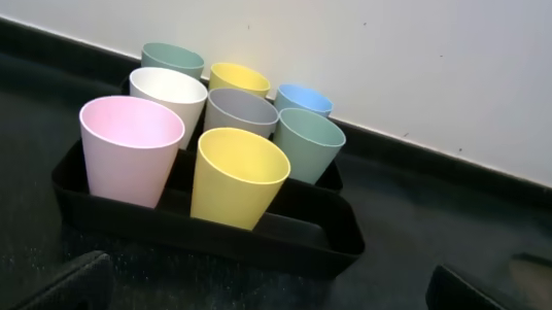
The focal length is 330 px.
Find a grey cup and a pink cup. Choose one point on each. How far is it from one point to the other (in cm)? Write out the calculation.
Grey cup: pixel (226, 116), depth ~ 34.5 cm
Pink cup: pixel (132, 130), depth ~ 30.3 cm
Offset in the image plane ~ 8.4 cm
Depth offset = 34.5 - 30.3 = 4.2 cm
Straight-line distance = sqrt(offset in the image plane**2 + depth offset**2) = sqrt(8.4**2 + 4.2**2) = 9.4 cm
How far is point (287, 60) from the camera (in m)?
0.564
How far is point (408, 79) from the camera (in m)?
0.583
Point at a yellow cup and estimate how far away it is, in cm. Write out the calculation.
Pixel: (242, 163)
Edges: (228, 225), (249, 132)
Apparent size = sqrt((249 - 228)**2 + (225 - 132)**2) = 95 px
Physical size ~ 9.0 cm
Depth = focal length * physical size / apparent size = 330 * 9.0 / 95 = 31.3 cm
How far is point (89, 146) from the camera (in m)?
0.249
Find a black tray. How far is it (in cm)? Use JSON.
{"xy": [304, 252], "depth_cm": 30.2}
